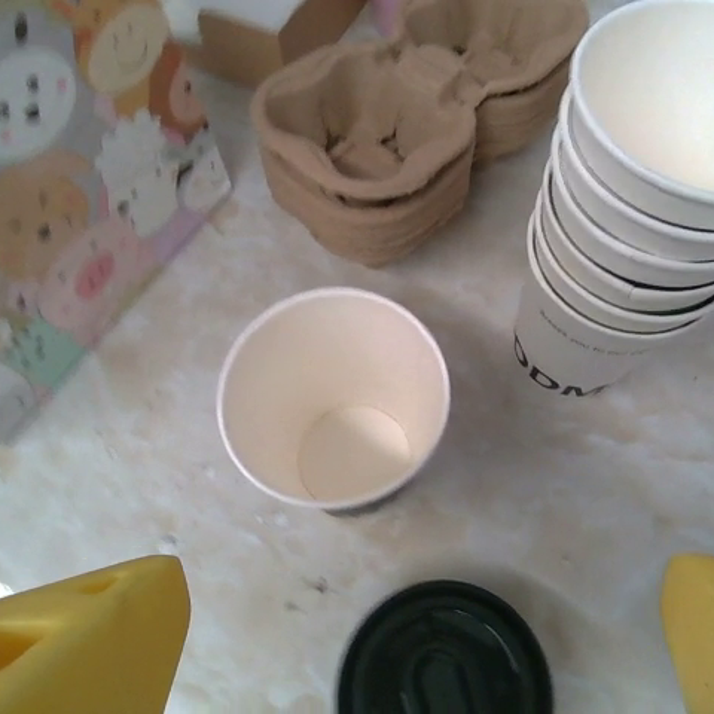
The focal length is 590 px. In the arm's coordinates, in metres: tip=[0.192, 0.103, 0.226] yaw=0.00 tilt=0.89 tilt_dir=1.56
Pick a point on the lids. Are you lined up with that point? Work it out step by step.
Lids: pixel (444, 655)
Going straight down, the gripper lands at: (417, 617)
Gap right in the picture ≈ 0.011 m
Gap up in the picture ≈ -0.014 m
Picture right, in the arm's axes = (cos(yaw), sin(yaw)) = (cos(0.00), sin(0.00)) = (1.000, 0.000)
Picture up, in the arm's axes = (-sin(yaw), cos(yaw)) = (0.000, 1.000)
Move = gap right × picture right + gap up × picture up = 0.011 × (1.000, 0.000) + (-0.014) × (0.000, 1.000) = (0.011, -0.014) m
Goal = tip + move = (0.192, 0.103) + (0.011, -0.014) = (0.203, 0.089) m
Distance to move = √(0.011² + (-0.014)²) = 0.018 m
Lined up (within 0.02 m)? 0.018 < 0.02, so yes
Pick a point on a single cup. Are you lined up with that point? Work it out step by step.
Single cup: pixel (335, 399)
Going straight down, the gripper lands at: (417, 617)
Gap right in the picture ≈ -0.045 m
Gap up in the picture ≈ 0.114 m
Picture right, in the arm's axes = (cos(yaw), sin(yaw)) = (cos(0.00), sin(0.00)) = (1.000, 0.000)
Picture up, in the arm's axes = (-sin(yaw), cos(yaw)) = (0.000, 1.000)
Move = gap right × picture right + gap up × picture up = -0.045 × (1.000, 0.000) + 0.114 × (0.000, 1.000) = (-0.045, 0.114) m
Goal = tip + move = (0.192, 0.103) + (-0.045, 0.114) = (0.147, 0.217) m
Distance to move = √((-0.045)² + 0.114²) = 0.123 m
Lined up (within 0.02 m)? 0.123 ≥ 0.02, so no
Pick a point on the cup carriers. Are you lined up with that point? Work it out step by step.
Cup carriers: pixel (377, 149)
Going straight down, the gripper lands at: (417, 617)
Gap right in the picture ≈ -0.024 m
Gap up in the picture ≈ 0.253 m
Picture right, in the arm's axes = (cos(yaw), sin(yaw)) = (cos(0.00), sin(0.00)) = (1.000, 0.000)
Picture up, in the arm's axes = (-sin(yaw), cos(yaw)) = (0.000, 1.000)
Move = gap right × picture right + gap up × picture up = -0.024 × (1.000, 0.000) + 0.253 × (0.000, 1.000) = (-0.024, 0.253) m
Goal = tip + move = (0.192, 0.103) + (-0.024, 0.253) = (0.168, 0.356) m
Distance to move = √((-0.024)² + 0.253²) = 0.254 m
Lined up (within 0.02 m)? 0.254 ≥ 0.02, so no
